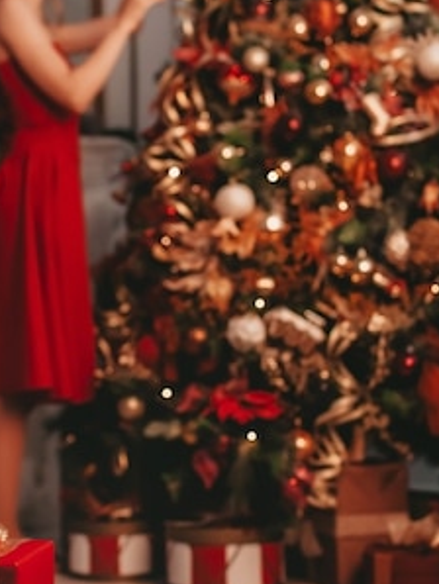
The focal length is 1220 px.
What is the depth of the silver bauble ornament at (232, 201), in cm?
301.8
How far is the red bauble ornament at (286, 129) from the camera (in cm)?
305.7
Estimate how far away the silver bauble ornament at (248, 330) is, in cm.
292.0
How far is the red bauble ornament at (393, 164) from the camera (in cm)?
299.8
